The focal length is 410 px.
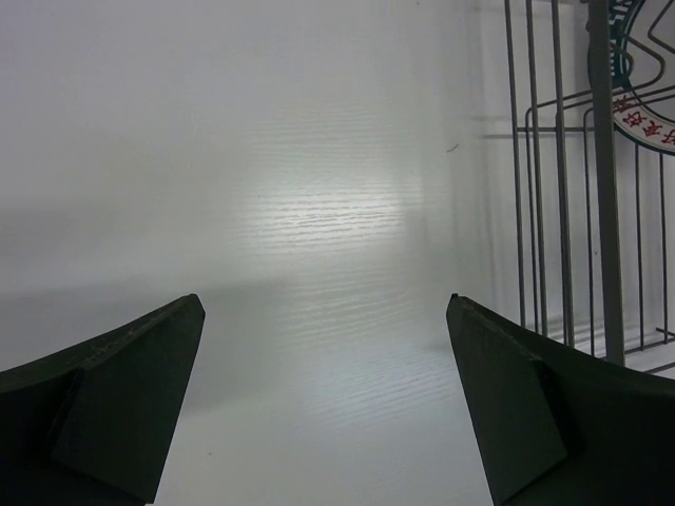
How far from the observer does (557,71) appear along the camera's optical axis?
0.334 m

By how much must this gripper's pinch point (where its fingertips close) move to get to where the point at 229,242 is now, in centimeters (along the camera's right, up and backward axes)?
(-6.2, 2.5, -10.5)

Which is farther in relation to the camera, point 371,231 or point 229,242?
point 371,231

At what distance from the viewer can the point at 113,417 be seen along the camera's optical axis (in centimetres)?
9.1

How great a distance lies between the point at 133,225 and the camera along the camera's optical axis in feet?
0.775

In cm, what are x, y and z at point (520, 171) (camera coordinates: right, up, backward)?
(14.3, 6.6, -32.9)

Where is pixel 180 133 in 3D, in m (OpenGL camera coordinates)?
(-0.094, 0.071, -0.242)

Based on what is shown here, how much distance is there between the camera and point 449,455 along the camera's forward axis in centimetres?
32.0

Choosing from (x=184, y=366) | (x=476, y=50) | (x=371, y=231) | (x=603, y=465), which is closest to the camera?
(x=603, y=465)

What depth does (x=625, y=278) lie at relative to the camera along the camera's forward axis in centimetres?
37.7

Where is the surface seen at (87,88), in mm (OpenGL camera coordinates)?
(-140, 91, -225)

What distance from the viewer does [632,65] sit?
340 mm

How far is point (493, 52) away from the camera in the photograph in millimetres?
315

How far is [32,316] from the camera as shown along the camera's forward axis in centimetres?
22.2

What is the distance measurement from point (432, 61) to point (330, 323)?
0.658 ft

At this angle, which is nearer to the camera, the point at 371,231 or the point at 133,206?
the point at 133,206

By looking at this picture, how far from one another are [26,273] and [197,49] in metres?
0.158

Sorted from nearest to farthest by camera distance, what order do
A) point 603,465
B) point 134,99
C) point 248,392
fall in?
point 603,465
point 134,99
point 248,392

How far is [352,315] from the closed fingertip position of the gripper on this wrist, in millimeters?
140

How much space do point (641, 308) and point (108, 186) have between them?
1.475 feet

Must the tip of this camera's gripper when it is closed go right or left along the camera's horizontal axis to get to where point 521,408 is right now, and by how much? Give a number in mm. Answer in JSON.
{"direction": "right", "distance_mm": 46}

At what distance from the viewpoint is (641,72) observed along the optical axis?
33.8 cm

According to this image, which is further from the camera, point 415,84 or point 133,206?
point 415,84

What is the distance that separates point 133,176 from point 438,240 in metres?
0.207

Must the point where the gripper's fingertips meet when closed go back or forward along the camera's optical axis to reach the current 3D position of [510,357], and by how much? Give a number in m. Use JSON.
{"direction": "back", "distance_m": 0.055}

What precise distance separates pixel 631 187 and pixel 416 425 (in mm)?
288

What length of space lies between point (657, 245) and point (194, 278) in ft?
1.360
